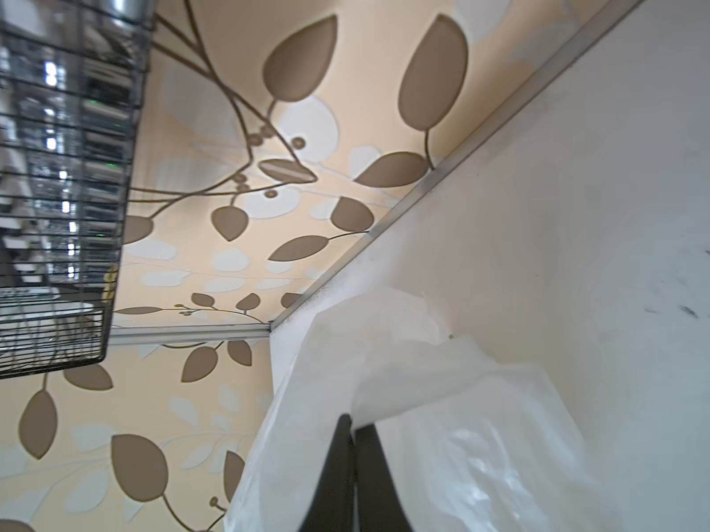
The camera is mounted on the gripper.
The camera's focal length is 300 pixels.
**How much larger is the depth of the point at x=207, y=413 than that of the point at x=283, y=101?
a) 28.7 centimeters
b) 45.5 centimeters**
b

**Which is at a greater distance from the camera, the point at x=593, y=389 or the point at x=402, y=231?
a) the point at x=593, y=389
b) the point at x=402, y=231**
b

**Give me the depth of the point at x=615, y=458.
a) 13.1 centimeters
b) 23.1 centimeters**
b

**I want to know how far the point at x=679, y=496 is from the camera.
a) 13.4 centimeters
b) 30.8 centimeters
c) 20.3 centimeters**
c

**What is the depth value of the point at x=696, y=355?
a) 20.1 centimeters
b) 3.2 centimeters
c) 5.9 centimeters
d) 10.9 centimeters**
a

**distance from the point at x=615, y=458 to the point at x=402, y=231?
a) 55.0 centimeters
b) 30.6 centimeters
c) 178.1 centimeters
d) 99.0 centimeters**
b

